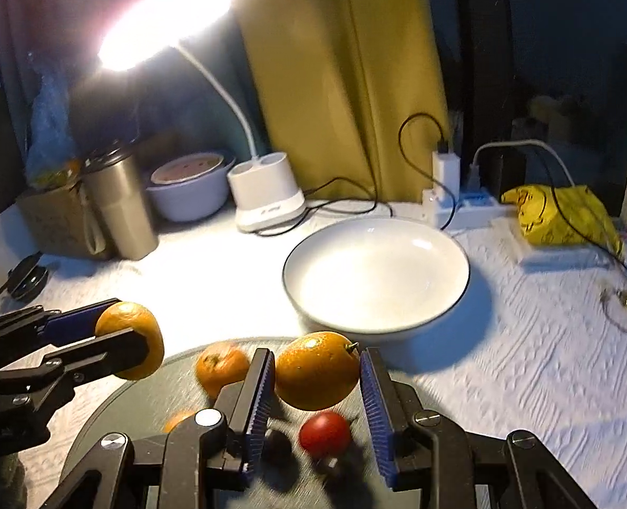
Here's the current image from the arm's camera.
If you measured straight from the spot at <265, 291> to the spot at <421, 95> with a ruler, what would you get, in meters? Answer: 0.297 m
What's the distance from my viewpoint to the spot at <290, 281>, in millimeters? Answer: 303 mm
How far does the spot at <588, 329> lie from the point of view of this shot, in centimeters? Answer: 21.1 cm
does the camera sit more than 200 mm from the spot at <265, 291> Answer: yes
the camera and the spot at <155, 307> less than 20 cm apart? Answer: no
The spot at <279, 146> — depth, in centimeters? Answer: 47.0 cm
